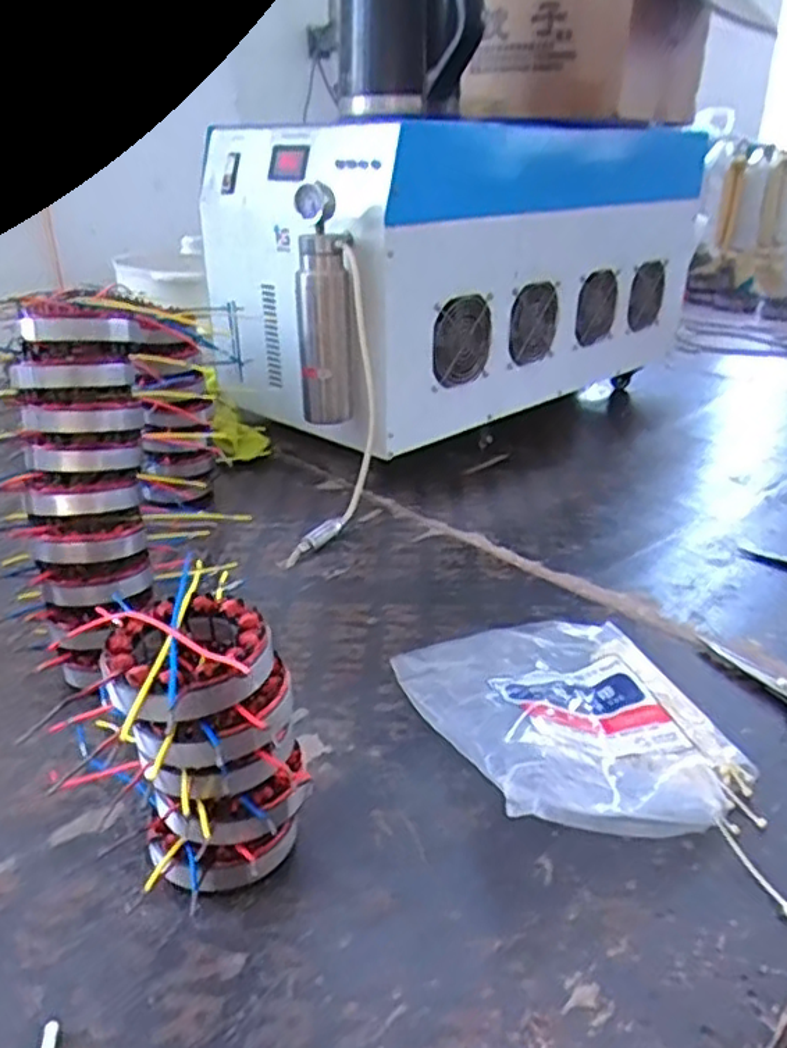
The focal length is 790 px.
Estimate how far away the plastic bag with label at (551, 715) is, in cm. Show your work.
Opposite edges: (392, 660), (751, 793)
True size ≈ 28.3 cm
Size in pixels = sqrt((751 - 392)^2 + (793 - 660)^2) = 383 px
Depth = focal length * true size / size in pixels = 790 * 28.3 / 383 = 58.4 cm
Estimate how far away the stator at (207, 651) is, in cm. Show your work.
Opposite edges: (101, 658), (274, 658)
True size ≈ 9.2 cm
Size in pixels = 274 - 101 = 173 px
Depth = focal length * true size / size in pixels = 790 * 9.2 / 173 = 42.0 cm
